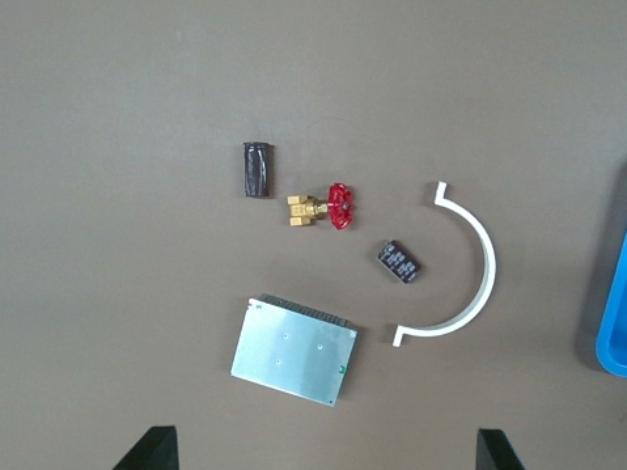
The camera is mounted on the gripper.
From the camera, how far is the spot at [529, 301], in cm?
Close to 57.9 cm.

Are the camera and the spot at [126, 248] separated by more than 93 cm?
no

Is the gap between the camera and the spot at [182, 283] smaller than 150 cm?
yes

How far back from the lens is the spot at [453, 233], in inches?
That's 23.0 in.

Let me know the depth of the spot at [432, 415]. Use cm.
I'd say 61.0 cm.

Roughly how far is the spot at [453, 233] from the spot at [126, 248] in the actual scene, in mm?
About 399 mm.

